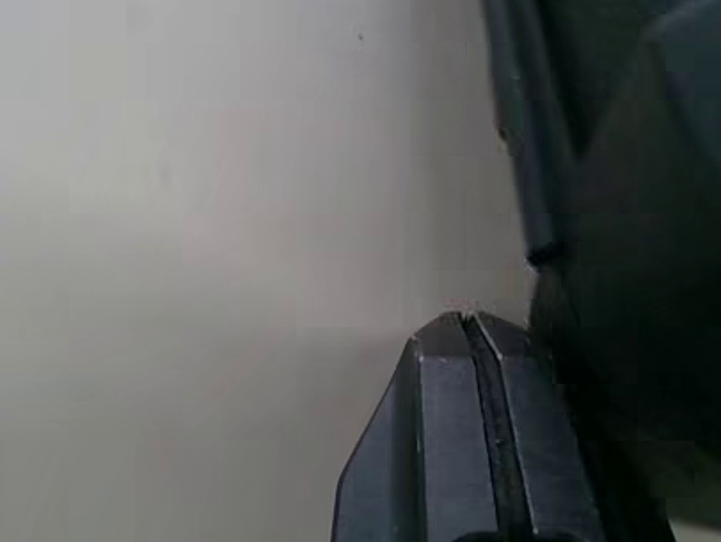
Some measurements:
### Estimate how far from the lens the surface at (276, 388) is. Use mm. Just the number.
99

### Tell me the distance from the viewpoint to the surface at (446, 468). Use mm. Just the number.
62

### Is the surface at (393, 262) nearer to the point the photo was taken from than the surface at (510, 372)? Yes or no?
no

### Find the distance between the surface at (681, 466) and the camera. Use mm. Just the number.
68

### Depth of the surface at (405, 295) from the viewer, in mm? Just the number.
101

